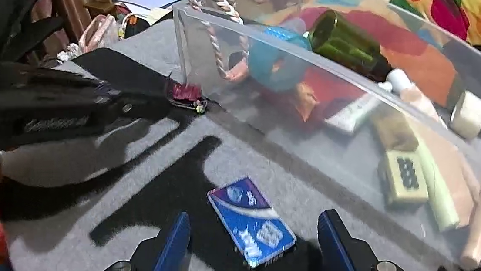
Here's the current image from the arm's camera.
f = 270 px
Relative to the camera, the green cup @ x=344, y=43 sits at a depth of 19.2 cm.
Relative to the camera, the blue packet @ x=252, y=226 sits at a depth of 13.2 cm.
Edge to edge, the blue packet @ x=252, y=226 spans 2.7 cm.
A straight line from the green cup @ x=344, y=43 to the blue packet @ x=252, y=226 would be 15.4 cm long.
